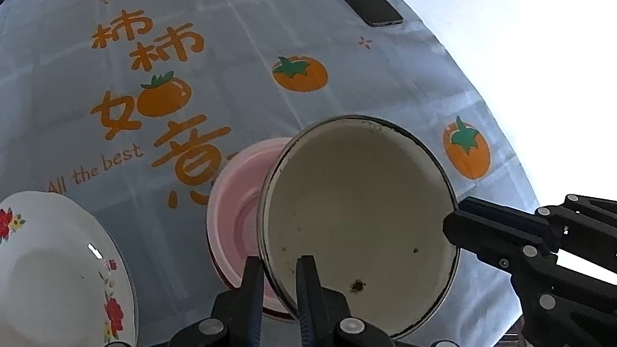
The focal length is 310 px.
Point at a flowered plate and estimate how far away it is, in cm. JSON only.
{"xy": [45, 292], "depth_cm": 19.8}
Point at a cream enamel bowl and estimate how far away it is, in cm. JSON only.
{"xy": [355, 211], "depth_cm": 17.7}
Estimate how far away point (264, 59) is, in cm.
33.0
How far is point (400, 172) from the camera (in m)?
0.162
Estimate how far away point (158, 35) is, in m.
0.322
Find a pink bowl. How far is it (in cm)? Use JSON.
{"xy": [235, 206], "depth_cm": 22.8}
